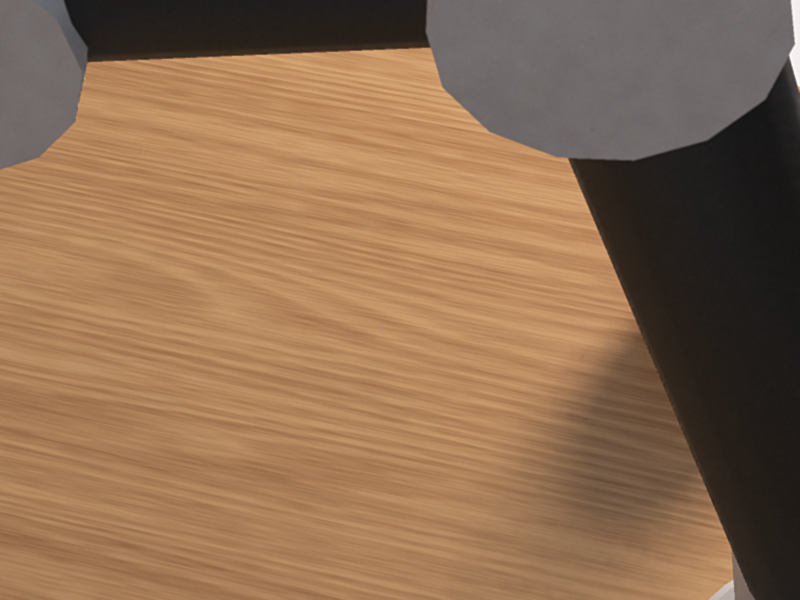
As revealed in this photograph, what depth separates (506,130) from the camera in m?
0.475

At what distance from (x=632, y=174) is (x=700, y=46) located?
0.064 m

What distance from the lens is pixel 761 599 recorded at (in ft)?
2.277

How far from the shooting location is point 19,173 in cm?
99.3

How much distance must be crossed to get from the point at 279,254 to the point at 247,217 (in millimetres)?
29

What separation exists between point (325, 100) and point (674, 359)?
0.476 metres

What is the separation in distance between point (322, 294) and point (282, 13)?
468mm

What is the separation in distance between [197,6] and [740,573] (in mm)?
349

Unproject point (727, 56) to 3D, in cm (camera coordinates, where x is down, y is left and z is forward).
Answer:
(-5.6, -7.5, 45.2)

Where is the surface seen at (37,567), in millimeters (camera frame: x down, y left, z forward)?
(116, 157, 852)

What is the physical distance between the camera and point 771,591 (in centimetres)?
67.9

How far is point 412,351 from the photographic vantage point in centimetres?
92.3

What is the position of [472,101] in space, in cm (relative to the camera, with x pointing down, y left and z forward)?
(-4.7, -1.7, 46.8)

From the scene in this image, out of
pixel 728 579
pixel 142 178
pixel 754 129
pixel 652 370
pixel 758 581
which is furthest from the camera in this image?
pixel 142 178

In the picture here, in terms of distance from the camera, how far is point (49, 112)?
1.691 ft

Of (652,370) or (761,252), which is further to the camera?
(652,370)

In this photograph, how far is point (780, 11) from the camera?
0.440m

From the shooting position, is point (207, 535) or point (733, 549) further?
point (207, 535)

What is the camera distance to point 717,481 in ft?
2.077

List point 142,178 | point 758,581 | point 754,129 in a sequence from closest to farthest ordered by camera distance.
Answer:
point 754,129 < point 758,581 < point 142,178

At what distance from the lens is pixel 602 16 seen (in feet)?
1.457

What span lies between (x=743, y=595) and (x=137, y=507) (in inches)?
11.16
